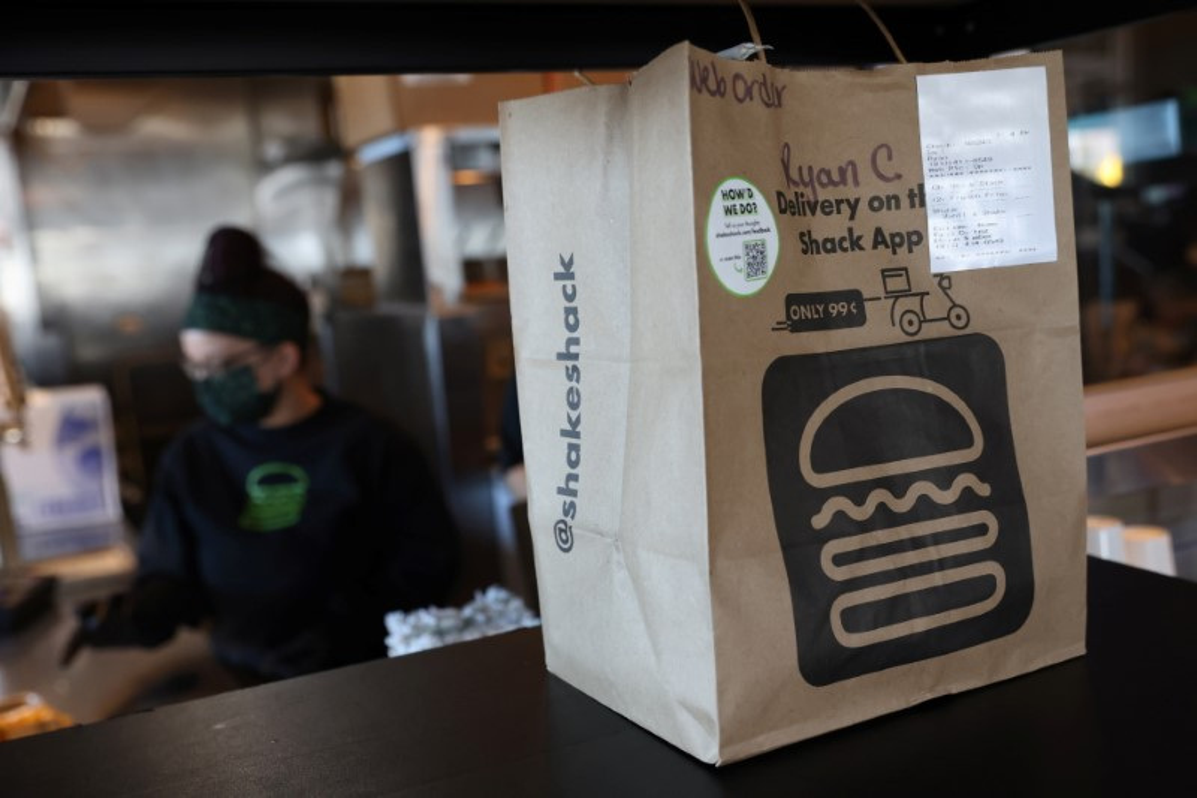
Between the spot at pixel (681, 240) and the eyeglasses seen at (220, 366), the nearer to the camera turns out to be the spot at pixel (681, 240).
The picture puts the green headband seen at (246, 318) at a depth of 88.2 inches.
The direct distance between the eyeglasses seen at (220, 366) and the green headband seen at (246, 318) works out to 2.9 inches.
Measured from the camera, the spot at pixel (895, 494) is 40.8 inches away.
